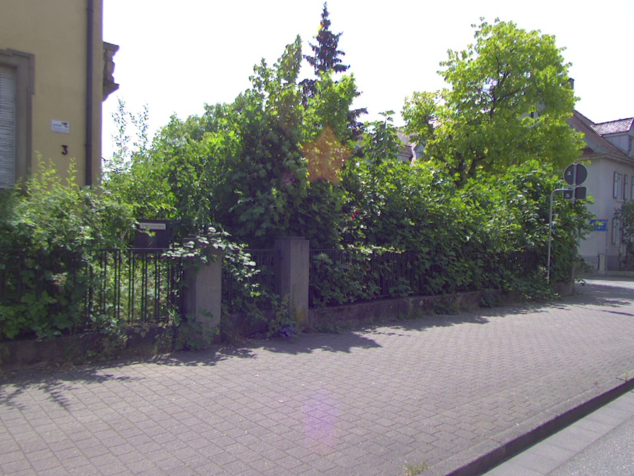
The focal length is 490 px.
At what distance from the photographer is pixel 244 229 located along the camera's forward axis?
8671 mm

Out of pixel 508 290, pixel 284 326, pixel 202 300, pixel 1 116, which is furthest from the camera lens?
pixel 508 290

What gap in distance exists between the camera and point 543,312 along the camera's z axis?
441 inches

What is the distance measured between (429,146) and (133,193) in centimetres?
1567

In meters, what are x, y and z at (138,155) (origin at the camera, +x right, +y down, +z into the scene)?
(-4.20, -1.85, 11.44)

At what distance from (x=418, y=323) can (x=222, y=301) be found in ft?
12.6

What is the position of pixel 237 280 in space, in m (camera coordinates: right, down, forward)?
(-1.18, 0.60, 7.27)

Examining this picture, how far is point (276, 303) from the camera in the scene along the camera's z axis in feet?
25.5

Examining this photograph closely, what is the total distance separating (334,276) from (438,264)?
3474 mm

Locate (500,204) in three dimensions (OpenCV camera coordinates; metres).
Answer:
(5.18, -0.90, 14.43)

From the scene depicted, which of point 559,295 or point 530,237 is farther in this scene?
point 530,237

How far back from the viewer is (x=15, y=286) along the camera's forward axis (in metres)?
5.24

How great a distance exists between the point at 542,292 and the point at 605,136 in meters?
22.7

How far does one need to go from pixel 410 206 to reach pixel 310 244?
292 cm

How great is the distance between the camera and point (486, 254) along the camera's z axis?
1258 centimetres

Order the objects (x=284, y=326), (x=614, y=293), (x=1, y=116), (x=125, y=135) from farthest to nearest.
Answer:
(x=614, y=293) > (x=125, y=135) > (x=1, y=116) > (x=284, y=326)

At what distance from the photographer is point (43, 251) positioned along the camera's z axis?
534 cm

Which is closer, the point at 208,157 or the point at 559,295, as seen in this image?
the point at 208,157

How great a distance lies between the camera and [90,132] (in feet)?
29.2

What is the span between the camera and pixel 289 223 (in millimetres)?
8587

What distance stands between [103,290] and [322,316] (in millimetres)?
3477

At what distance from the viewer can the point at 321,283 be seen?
8.37 meters

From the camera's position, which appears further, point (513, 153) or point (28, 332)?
point (513, 153)
